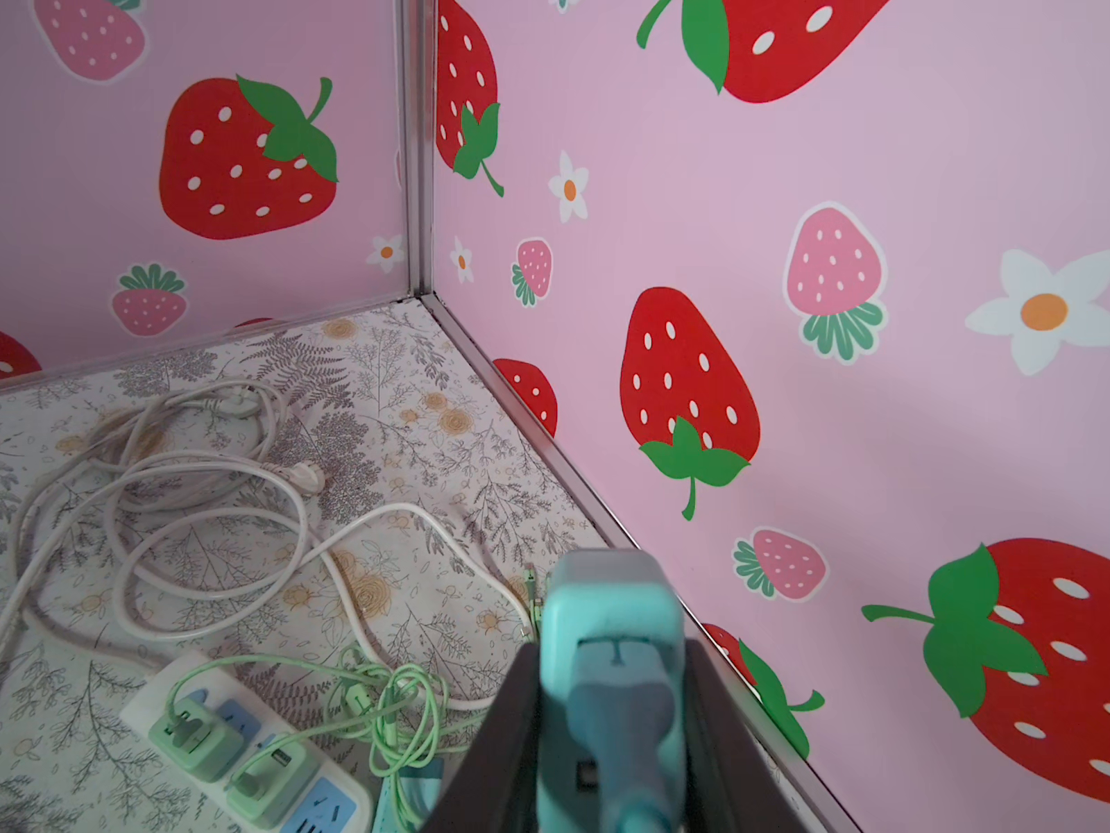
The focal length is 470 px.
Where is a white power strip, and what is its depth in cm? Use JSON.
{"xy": [336, 805], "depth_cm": 32.9}
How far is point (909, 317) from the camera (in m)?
0.294
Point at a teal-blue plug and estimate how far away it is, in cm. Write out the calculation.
Location: (622, 698)
Edges: (572, 736), (665, 736)
Size in the image = 665 - 572 = 93 px
Actual size ≈ 1.5 cm
Distance = focal length · actual size / size in the image = 470 · 1.5 / 93 = 7.6 cm
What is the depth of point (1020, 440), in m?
0.271
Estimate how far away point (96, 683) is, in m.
0.353
